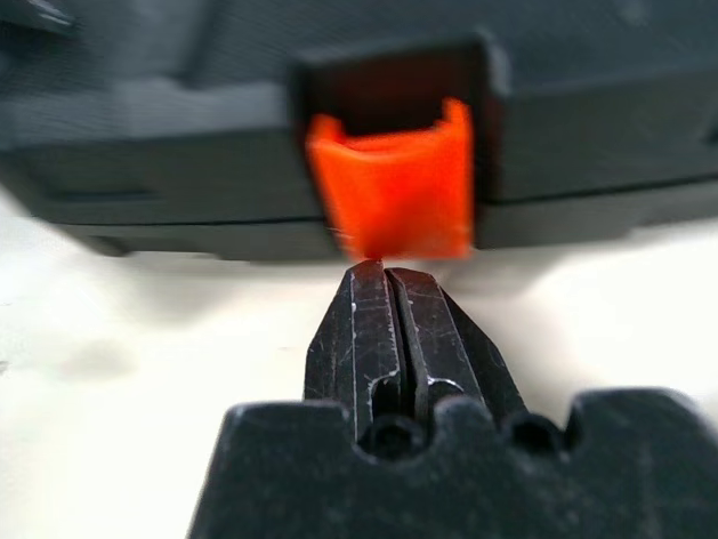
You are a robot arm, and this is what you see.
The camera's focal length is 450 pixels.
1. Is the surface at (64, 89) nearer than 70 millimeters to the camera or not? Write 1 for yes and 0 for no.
0
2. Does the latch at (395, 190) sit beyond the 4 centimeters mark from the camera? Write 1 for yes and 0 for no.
1
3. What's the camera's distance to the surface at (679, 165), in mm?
The camera is separated from the surface at (679, 165) by 84 millimeters.
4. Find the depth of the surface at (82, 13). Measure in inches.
From the lens, the surface at (82, 13) is about 3.7 inches away.
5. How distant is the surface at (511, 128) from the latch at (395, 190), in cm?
The latch at (395, 190) and the surface at (511, 128) sit about 2.3 centimeters from each other.
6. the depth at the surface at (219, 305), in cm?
The surface at (219, 305) is at a depth of 13.2 centimeters.
